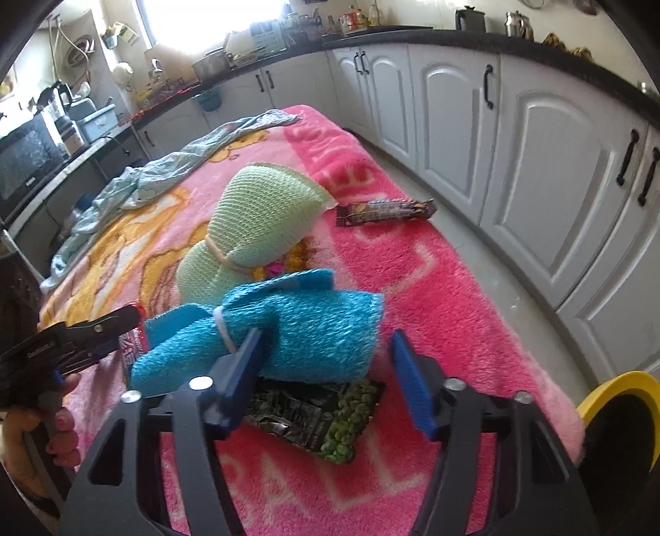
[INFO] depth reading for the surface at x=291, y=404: 115 millimeters
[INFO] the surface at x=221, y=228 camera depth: 159 millimeters
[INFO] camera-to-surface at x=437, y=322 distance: 140 millimeters
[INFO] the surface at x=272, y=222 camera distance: 148 millimeters
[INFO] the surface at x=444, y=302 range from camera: 146 millimeters
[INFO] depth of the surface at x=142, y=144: 1110 millimeters
